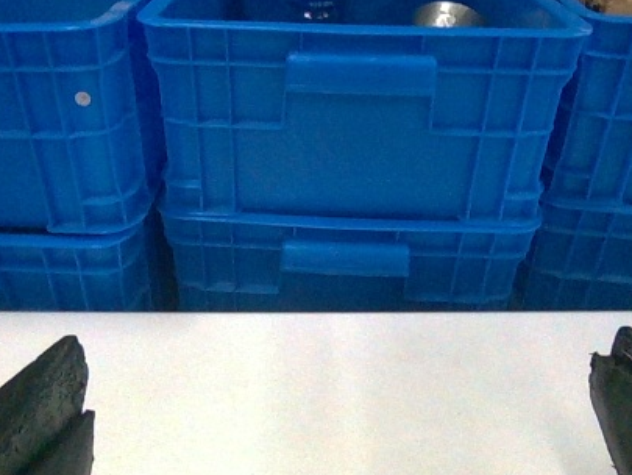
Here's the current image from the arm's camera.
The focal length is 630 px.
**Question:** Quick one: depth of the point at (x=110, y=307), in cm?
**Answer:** 50.7 cm

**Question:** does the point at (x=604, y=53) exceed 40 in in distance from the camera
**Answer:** no

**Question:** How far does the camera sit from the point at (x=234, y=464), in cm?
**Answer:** 38.0 cm

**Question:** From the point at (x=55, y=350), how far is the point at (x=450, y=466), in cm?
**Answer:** 33.8 cm

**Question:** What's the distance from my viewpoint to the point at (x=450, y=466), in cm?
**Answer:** 38.5 cm

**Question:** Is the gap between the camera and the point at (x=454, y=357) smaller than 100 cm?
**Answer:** yes

